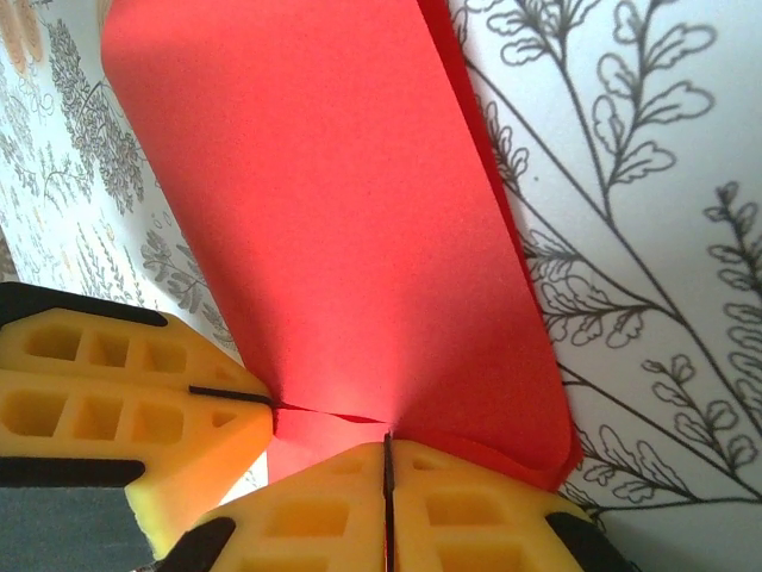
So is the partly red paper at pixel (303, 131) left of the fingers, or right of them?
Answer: left
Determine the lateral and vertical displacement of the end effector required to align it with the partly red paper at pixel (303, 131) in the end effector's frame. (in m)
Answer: left 0.015 meters, up 0.062 meters
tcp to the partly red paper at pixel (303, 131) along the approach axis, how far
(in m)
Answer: 0.014 meters
